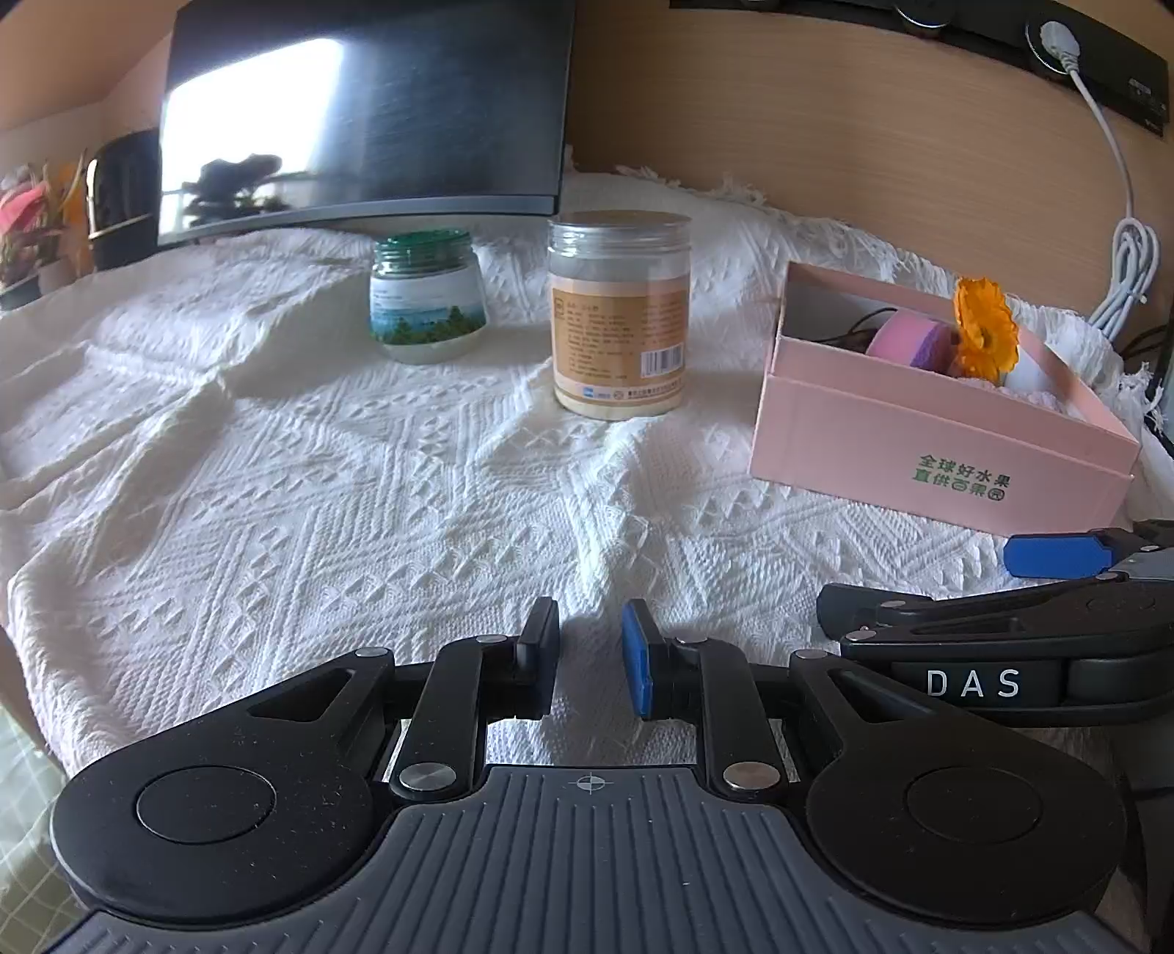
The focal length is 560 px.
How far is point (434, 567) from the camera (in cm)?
19.3
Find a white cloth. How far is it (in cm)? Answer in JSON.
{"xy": [294, 500], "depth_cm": 22.3}
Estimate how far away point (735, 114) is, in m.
0.410
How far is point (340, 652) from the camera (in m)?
0.159
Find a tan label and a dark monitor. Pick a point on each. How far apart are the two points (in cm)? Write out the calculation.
Tan label: at (621, 316), depth ≈ 25.8 cm
Dark monitor: at (367, 111), depth ≈ 40.3 cm
Difference across the image ≈ 35.7 cm
Depth difference = 40.3 - 25.8 = 14.5 cm
Straight-line distance = sqrt(difference across the image^2 + depth difference^2) = sqrt(35.7^2 + 14.5^2) = 38.5 cm
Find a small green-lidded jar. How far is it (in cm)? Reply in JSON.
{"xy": [426, 298], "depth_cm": 32.1}
